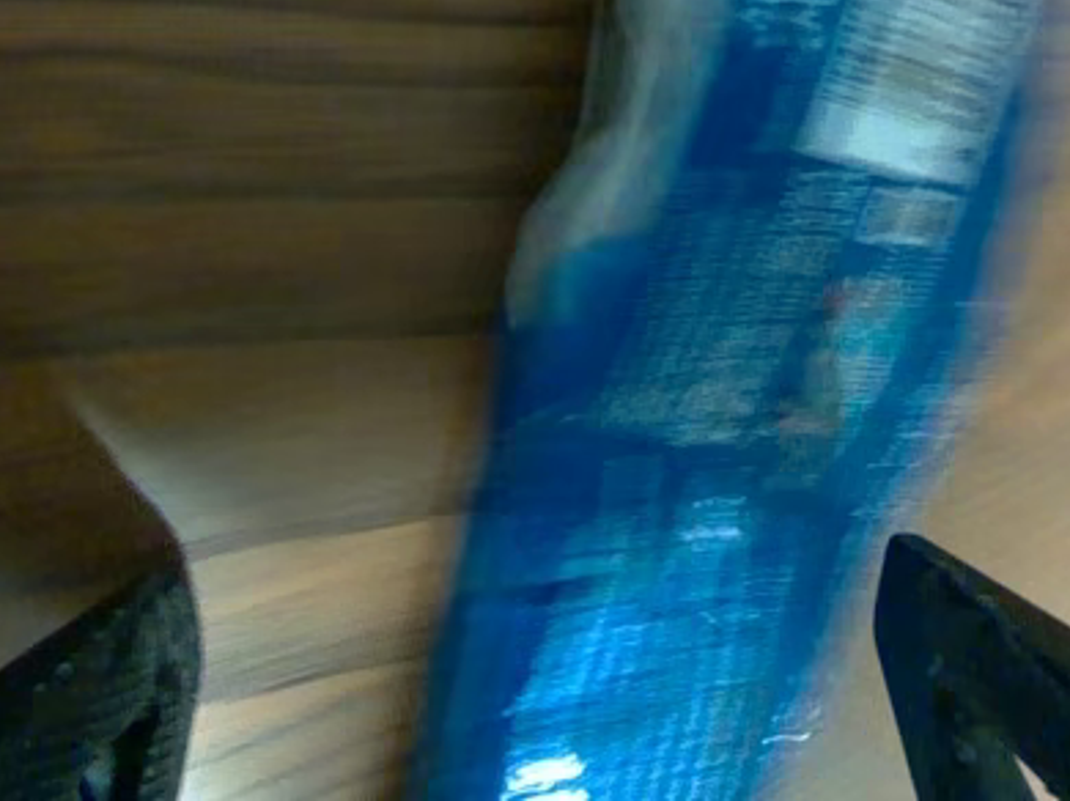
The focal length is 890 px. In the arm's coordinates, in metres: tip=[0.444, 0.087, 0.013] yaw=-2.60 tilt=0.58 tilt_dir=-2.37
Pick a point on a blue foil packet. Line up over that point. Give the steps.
Blue foil packet: pixel (791, 363)
Going straight down, the gripper lands at: (415, 535)
Offset right in the image ≈ 0.039 m
Offset up in the image ≈ 0.023 m
Image right, in the arm's axes = (cos(yaw), sin(yaw)) = (cos(-2.60), sin(-2.60)) = (-0.857, -0.516)
Image up, in the arm's axes = (-sin(yaw), cos(yaw)) = (0.516, -0.857)
Move = offset right × image right + offset up × image up = 0.039 × (-0.857, -0.516) + 0.023 × (0.516, -0.857) = (-0.022, -0.040) m
Target = tip + move = (0.444, 0.087) + (-0.022, -0.040) = (0.422, 0.047) m
Distance to move = √((-0.022)² + (-0.040)²) = 0.046 m
Already lined up (within 0.02 m)? 0.046 ≥ 0.02, so no
